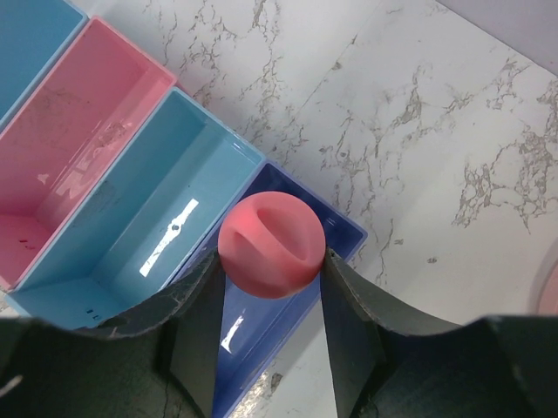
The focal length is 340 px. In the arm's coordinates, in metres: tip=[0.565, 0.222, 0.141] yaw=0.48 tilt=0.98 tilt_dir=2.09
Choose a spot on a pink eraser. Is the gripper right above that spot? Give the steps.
Pink eraser: at (272, 234)
Going straight down, the gripper lands at: (273, 257)
Error right in the picture ≈ 0.001 m
Error up in the picture ≈ 0.008 m
Picture right, in the arm's axes = (cos(yaw), sin(yaw)) = (cos(0.48), sin(0.48)) = (0.887, 0.462)
Picture up, in the arm's axes = (-sin(yaw), cos(yaw)) = (-0.462, 0.887)
Move = error right × picture right + error up × picture up = 0.001 × (0.887, 0.462) + 0.008 × (-0.462, 0.887) = (-0.003, 0.008) m
Target = tip + move = (0.565, 0.222) + (-0.003, 0.008) = (0.562, 0.230) m
Length of the move = √((-0.003)² + 0.008²) = 0.009 m
Lined up (within 0.02 m)? 0.009 < 0.02, so yes
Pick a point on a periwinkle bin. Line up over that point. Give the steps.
Periwinkle bin: at (341, 232)
Going straight down, the gripper lands at: (273, 257)
Error right in the picture ≈ 0.039 m
Error up in the picture ≈ 0.014 m
Picture right, in the arm's axes = (cos(yaw), sin(yaw)) = (cos(0.48), sin(0.48)) = (0.887, 0.462)
Picture up, in the arm's axes = (-sin(yaw), cos(yaw)) = (-0.462, 0.887)
Move = error right × picture right + error up × picture up = 0.039 × (0.887, 0.462) + 0.014 × (-0.462, 0.887) = (0.028, 0.030) m
Target = tip + move = (0.565, 0.222) + (0.028, 0.030) = (0.593, 0.252) m
Length of the move = √(0.028² + 0.030²) = 0.041 m
Lined up to begin with (within 0.02 m)? 0.041 ≥ 0.02, so no
